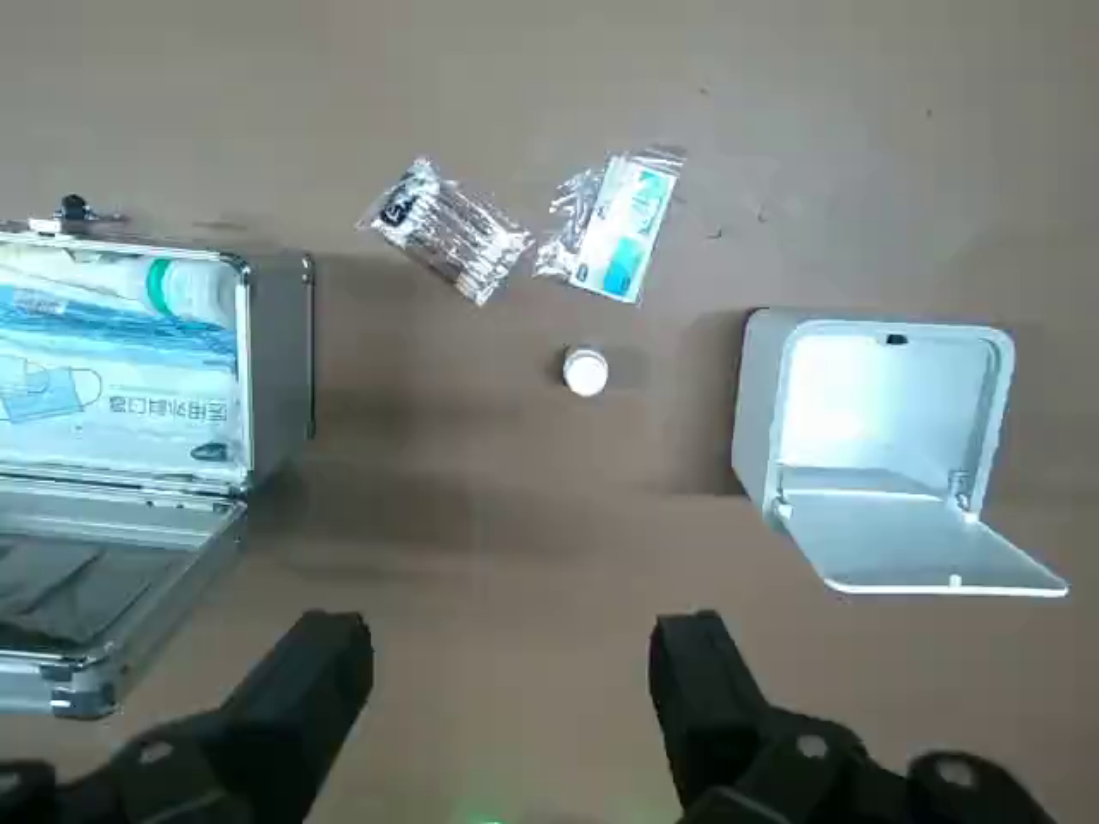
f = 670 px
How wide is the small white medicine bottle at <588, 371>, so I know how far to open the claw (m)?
0.034 meters
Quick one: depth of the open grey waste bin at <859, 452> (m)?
0.549 meters
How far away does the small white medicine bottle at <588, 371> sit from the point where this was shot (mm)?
491 millimeters
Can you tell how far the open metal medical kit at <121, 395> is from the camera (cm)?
49.7 centimeters
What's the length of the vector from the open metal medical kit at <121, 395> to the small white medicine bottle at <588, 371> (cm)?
35.2 centimeters
